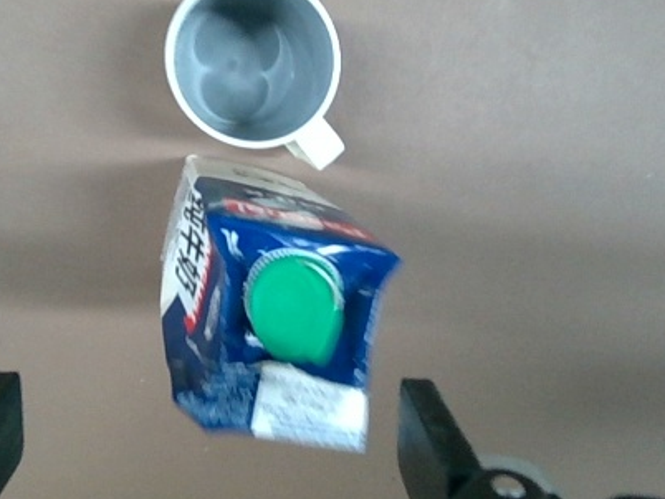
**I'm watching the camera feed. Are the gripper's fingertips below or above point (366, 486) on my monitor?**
Above

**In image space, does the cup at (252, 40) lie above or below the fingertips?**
Above

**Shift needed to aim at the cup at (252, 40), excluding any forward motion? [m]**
Right by 0.010 m; up by 0.122 m

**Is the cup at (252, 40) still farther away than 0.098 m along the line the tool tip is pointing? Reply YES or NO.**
YES

